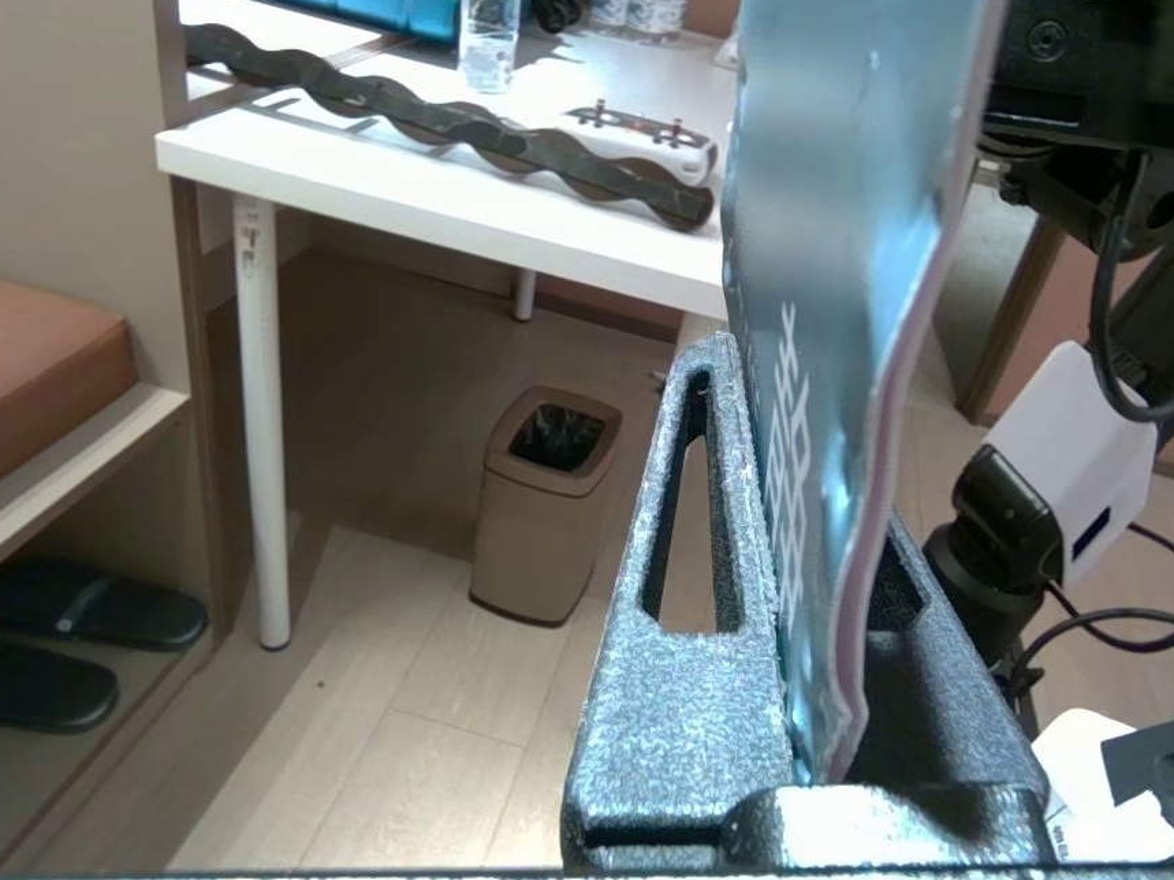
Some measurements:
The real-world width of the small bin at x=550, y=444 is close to 0.17 m.
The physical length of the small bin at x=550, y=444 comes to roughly 0.35 m.
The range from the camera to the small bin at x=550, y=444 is 1.32 m.
